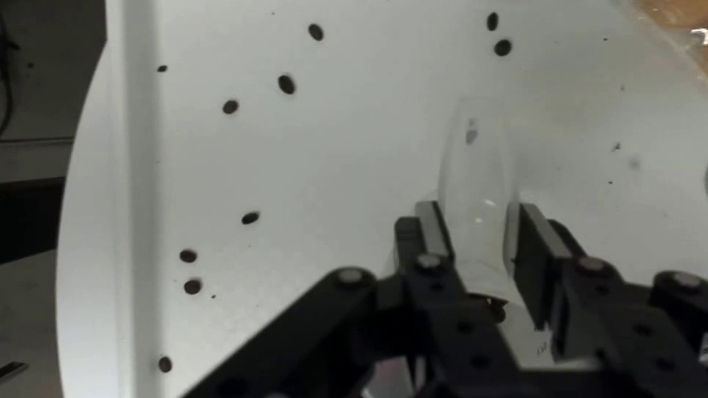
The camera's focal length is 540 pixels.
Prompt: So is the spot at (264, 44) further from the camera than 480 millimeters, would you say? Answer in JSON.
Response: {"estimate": false}

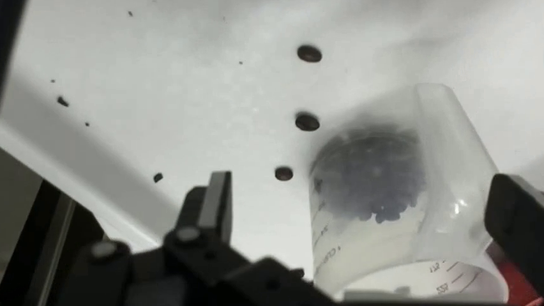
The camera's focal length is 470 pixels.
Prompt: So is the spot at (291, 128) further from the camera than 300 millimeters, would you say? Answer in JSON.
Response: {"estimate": false}

